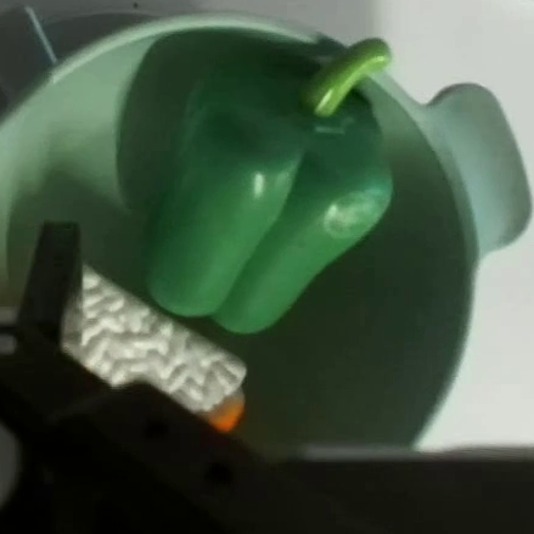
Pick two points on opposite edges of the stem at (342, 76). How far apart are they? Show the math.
Physical span ≈ 1.9 cm
Edge pixels: (310, 106), (383, 40)
Apparent span = √((383 − 310)² + (106 − 40)²) = 98 px
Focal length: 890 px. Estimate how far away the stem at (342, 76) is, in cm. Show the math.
Depth = focal length × physical span / apparent span = 890 × 1.9 / 98 = 17.3 cm
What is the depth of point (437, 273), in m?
0.190
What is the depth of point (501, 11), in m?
0.275
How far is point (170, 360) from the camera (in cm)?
19.9
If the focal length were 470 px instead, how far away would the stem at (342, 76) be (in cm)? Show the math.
Depth = focal length × physical span / apparent span = 470 × 1.9 / 98 = 9.1 cm
